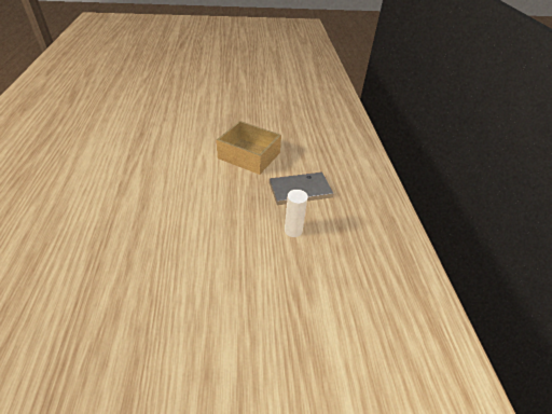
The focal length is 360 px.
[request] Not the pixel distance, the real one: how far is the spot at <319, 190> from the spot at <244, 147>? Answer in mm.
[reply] About 234 mm.
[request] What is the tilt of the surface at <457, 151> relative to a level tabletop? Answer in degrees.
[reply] About 90°.
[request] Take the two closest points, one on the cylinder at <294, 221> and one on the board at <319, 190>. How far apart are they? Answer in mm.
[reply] About 56 mm.
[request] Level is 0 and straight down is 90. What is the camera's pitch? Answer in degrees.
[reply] About 44°.
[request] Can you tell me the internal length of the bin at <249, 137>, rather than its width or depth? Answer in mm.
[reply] About 106 mm.
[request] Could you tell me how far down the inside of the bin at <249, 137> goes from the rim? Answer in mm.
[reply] About 48 mm.
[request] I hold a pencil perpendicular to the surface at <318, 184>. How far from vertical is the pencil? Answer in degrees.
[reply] About 0°.
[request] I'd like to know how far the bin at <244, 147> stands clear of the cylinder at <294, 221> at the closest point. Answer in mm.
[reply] About 163 mm.
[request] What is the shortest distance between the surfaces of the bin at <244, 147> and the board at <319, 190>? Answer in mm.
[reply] About 33 mm.
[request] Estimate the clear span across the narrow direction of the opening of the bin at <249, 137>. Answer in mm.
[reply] About 90 mm.
